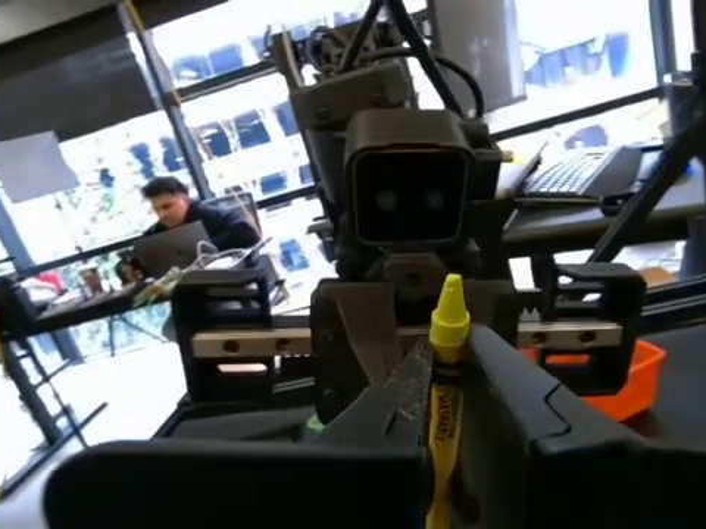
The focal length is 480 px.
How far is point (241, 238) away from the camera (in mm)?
2415

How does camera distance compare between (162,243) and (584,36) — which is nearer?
(162,243)

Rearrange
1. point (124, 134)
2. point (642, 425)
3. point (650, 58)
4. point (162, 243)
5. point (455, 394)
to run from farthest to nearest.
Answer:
point (124, 134), point (650, 58), point (162, 243), point (642, 425), point (455, 394)

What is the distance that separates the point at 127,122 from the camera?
3172 mm

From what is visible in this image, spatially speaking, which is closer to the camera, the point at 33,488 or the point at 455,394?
the point at 455,394

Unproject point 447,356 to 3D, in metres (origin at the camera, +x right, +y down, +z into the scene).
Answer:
(0.020, 0.019, 0.099)

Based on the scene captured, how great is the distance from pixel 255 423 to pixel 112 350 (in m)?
3.25

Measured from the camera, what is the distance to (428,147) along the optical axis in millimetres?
170

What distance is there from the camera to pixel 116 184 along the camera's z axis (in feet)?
10.81

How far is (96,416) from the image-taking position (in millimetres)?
2758

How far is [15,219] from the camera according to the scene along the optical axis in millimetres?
3408

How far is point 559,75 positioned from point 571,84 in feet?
0.30

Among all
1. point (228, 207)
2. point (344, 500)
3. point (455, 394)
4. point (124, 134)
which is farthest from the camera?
point (124, 134)

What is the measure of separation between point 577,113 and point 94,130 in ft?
10.10

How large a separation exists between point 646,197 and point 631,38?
289.2 cm

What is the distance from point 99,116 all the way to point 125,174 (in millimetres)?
381

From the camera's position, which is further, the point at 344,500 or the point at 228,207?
the point at 228,207

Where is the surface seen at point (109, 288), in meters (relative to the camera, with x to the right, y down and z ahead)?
(-1.096, 0.110, 2.219)

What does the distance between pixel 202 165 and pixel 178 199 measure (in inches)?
35.26

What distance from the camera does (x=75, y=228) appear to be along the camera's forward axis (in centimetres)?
338.7

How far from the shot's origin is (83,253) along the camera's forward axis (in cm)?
343.6

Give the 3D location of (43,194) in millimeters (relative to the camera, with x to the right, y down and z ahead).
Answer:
(-1973, -446, 3163)

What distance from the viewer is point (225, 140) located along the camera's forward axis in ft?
10.55
